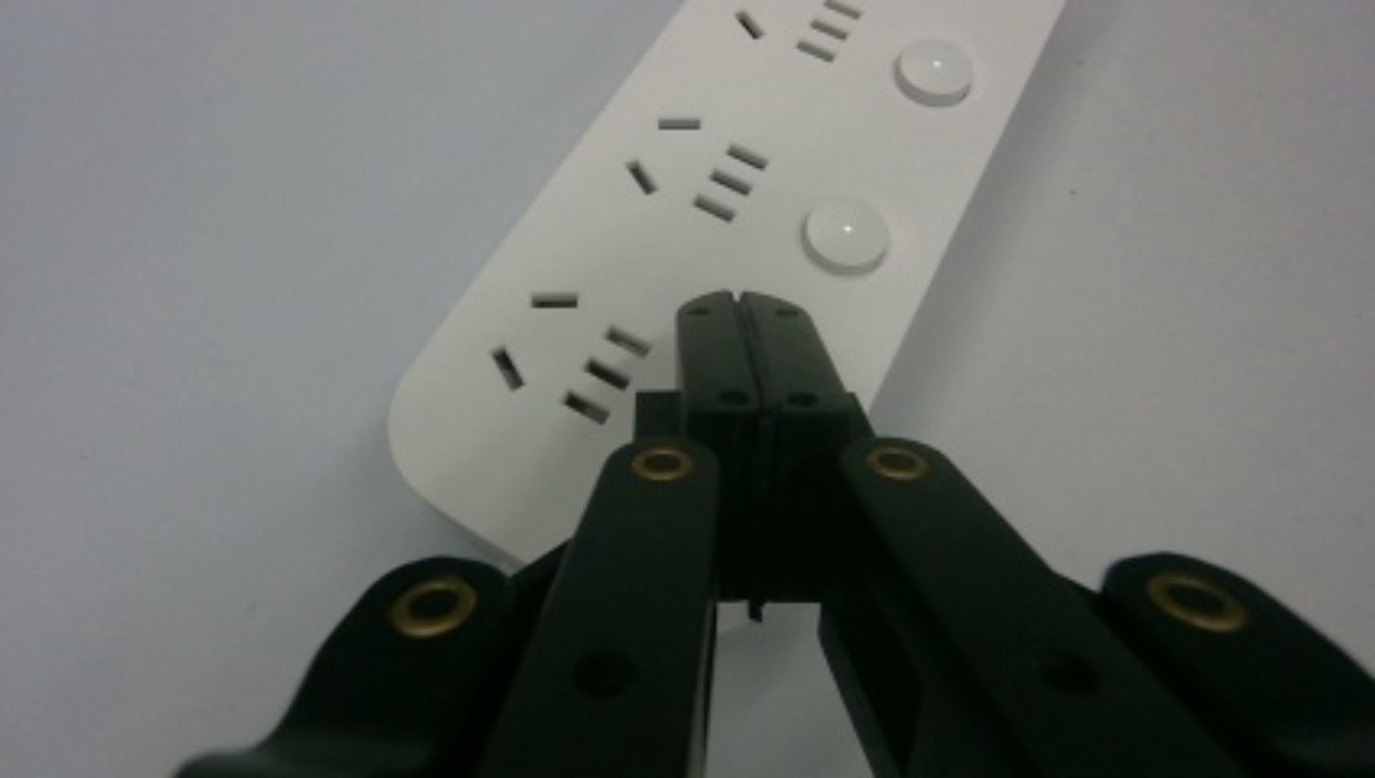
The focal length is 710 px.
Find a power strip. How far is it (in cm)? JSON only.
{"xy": [770, 170], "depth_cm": 13.0}
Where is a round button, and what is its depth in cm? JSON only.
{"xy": [932, 63], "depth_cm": 13.8}
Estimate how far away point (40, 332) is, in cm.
14.9
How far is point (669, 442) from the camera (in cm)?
8.1
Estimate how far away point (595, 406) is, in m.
0.11
